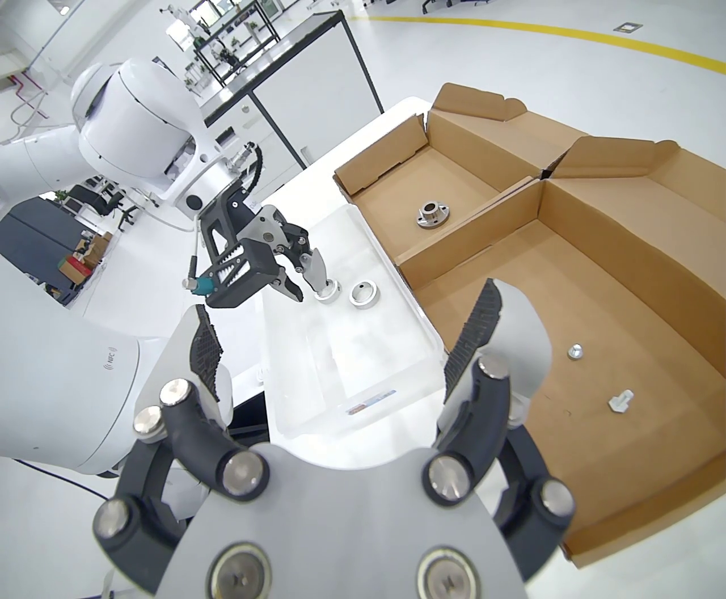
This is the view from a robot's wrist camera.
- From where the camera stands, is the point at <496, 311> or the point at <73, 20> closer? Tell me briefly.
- The point at <496, 311>, it seems.
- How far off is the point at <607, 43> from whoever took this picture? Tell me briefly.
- Approximately 142.0 centimeters.
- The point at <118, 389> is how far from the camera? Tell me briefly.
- Around 38.9 centimeters.
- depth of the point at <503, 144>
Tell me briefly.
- 40.1 centimeters, roughly.
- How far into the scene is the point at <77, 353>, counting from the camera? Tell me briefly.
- Roughly 36.5 centimeters.
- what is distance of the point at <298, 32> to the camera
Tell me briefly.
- It's 91.0 centimeters away.
